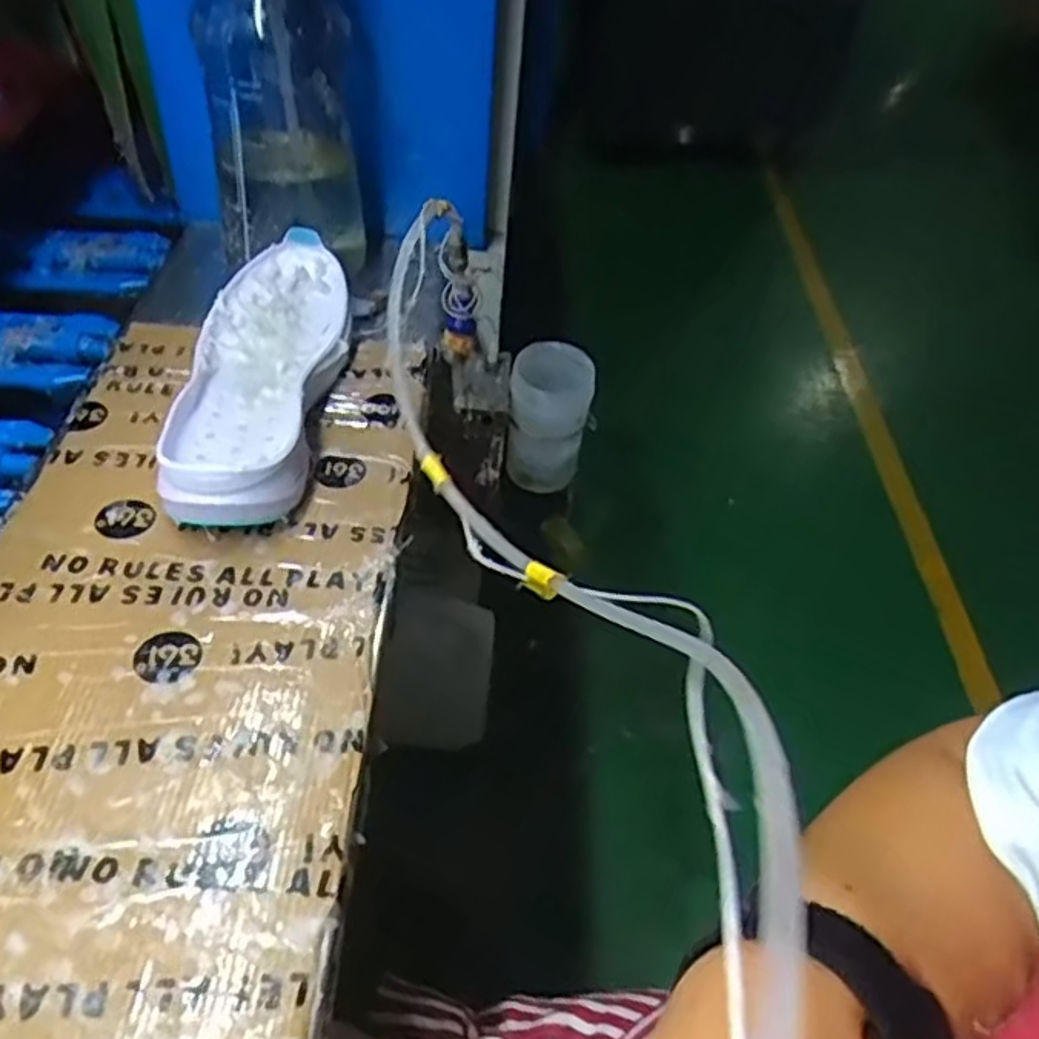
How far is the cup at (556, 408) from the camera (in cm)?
79.6
